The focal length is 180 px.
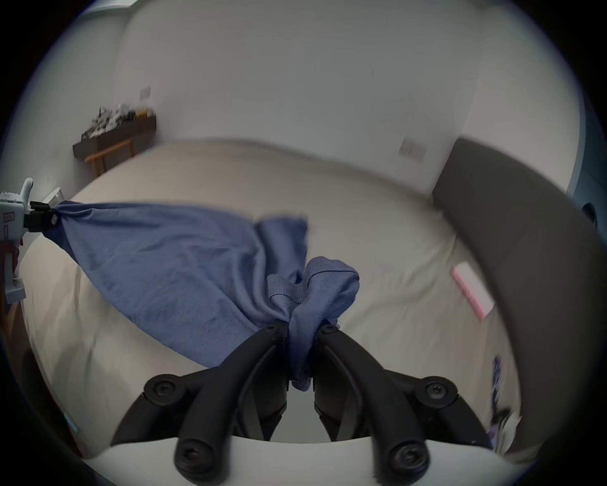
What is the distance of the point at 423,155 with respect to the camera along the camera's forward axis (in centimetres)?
87.6

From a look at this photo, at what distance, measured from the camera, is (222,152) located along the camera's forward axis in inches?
33.20

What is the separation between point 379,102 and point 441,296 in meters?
1.014

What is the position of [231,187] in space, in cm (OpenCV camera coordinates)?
(-25.0, -19.5, 57.1)

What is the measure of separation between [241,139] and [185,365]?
1252mm

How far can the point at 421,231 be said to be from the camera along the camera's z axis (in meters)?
0.609

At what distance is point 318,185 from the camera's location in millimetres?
698

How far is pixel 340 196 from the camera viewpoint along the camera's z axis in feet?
2.165

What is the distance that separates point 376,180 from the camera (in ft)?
3.064

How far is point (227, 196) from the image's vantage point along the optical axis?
0.522 metres

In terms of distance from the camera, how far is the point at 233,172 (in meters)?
0.660

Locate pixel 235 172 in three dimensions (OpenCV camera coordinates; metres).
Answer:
(-0.279, -0.289, 0.665)

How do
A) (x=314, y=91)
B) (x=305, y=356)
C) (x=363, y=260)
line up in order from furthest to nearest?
(x=314, y=91)
(x=363, y=260)
(x=305, y=356)

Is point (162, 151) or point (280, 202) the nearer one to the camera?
point (280, 202)

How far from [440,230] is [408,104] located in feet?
2.421

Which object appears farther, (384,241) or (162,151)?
(162,151)

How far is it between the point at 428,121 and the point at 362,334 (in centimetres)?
118.6
